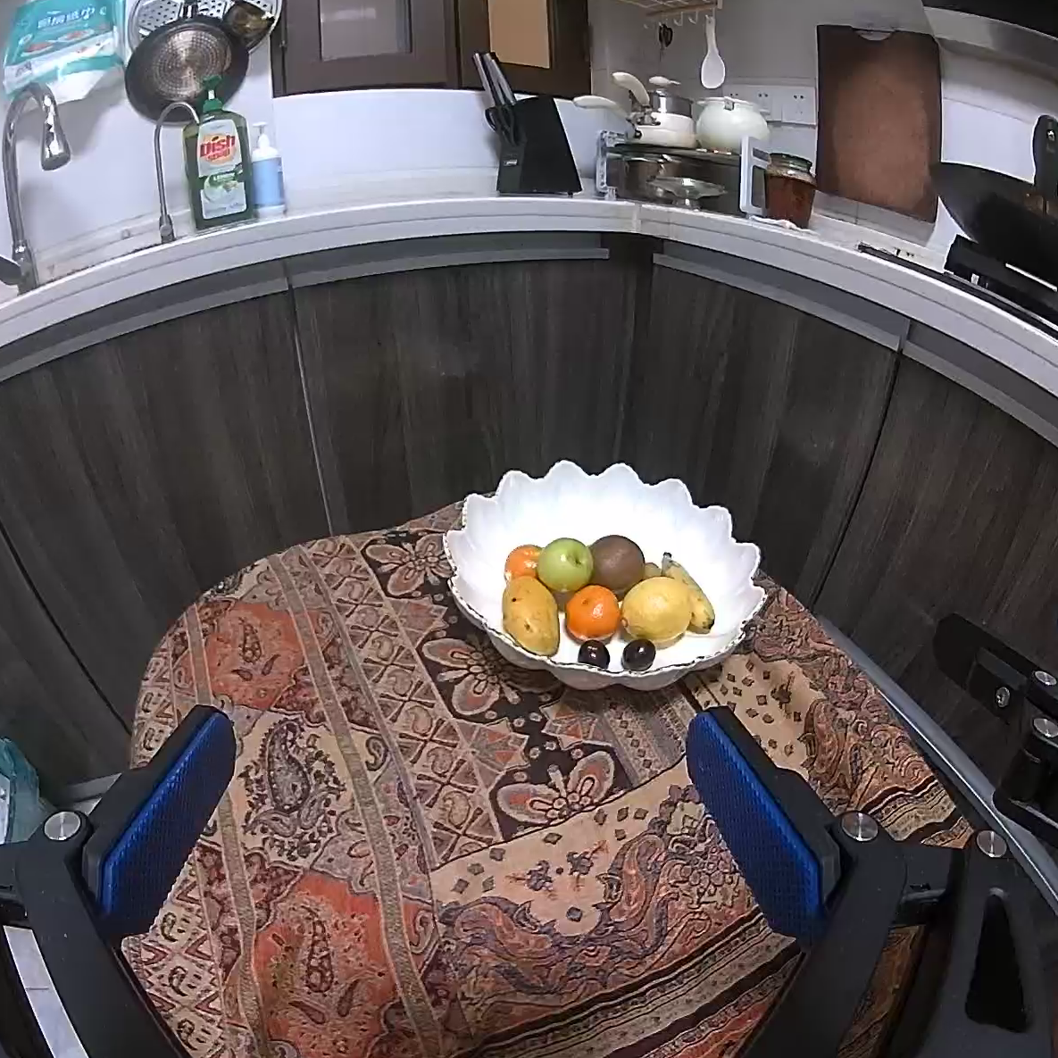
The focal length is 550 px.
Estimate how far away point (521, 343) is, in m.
0.640
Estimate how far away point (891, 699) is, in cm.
45.0
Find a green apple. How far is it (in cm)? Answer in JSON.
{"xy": [563, 562], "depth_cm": 45.3}
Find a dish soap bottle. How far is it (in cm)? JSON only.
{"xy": [215, 167], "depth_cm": 68.3}
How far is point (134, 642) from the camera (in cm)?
63.4
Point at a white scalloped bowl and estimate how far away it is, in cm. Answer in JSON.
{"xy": [722, 564], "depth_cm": 47.6}
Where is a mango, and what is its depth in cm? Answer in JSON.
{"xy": [530, 613], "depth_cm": 43.8}
